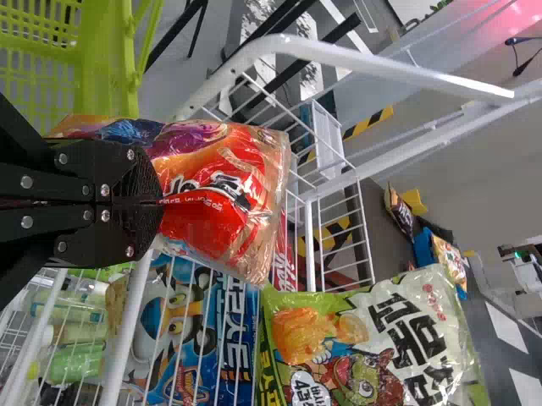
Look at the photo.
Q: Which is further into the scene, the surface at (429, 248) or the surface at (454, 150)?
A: The surface at (454, 150)
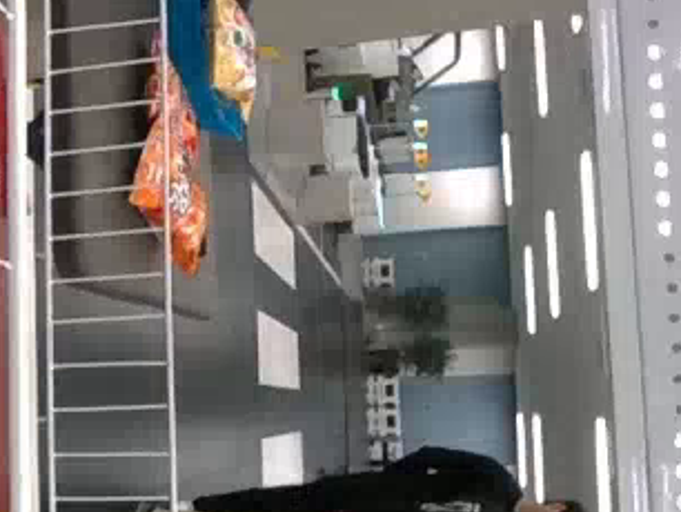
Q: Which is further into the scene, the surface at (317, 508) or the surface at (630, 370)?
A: The surface at (317, 508)
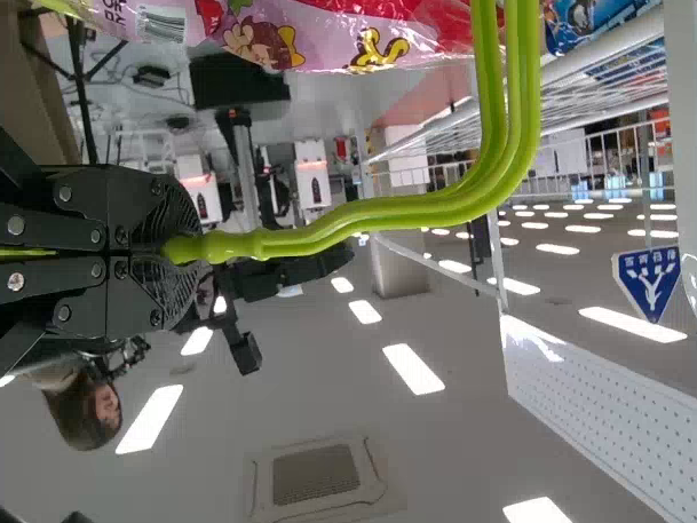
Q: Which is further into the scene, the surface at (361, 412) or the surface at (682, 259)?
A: The surface at (361, 412)
